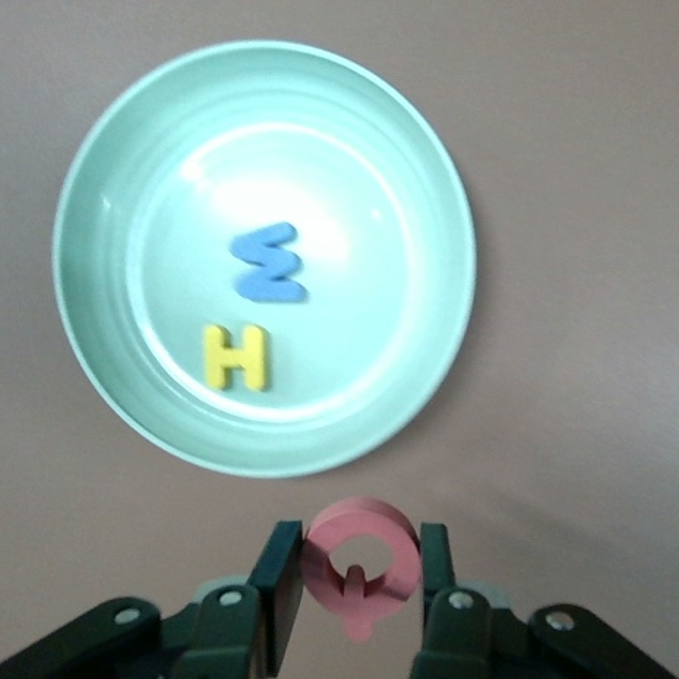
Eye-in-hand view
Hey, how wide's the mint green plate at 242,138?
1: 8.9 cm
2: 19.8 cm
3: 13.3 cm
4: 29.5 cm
2
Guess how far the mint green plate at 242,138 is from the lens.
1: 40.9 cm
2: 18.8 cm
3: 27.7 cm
3
